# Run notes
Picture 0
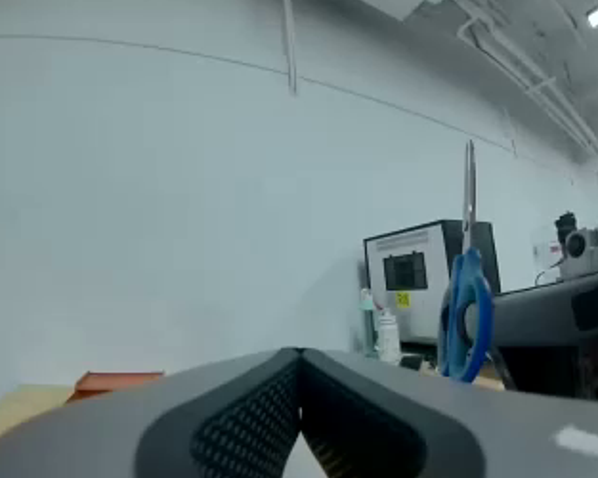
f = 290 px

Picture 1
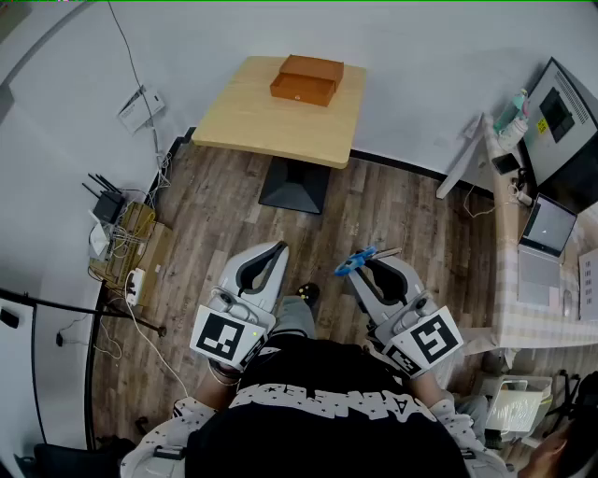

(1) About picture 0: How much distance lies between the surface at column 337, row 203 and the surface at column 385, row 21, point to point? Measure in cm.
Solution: about 170.6 centimetres
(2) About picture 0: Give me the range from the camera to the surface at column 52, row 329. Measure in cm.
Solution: about 77.0 centimetres
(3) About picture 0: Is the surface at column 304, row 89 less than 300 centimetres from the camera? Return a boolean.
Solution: true
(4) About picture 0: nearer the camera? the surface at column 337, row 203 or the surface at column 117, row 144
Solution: the surface at column 117, row 144
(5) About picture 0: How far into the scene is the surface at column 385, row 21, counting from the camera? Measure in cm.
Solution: about 186.4 centimetres
